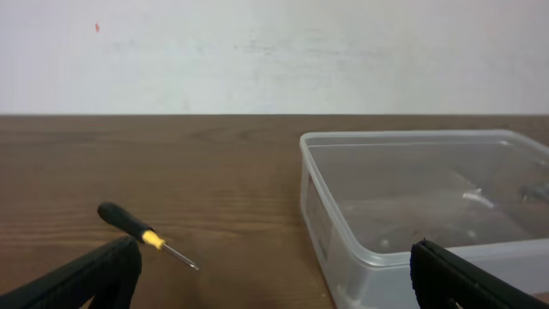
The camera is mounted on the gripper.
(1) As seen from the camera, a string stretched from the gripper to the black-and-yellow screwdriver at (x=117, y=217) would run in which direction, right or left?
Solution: left
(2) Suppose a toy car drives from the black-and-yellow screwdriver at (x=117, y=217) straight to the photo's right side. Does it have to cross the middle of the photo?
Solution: yes
